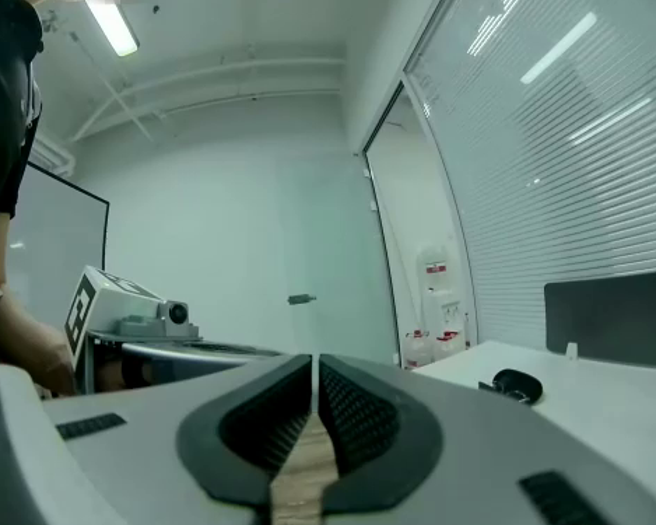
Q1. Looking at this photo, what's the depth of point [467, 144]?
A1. 0.70 m, roughly.

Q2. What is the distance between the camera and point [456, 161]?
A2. Point [456, 161] sits about 0.78 m away.

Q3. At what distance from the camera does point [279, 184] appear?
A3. 1.61 m from the camera.

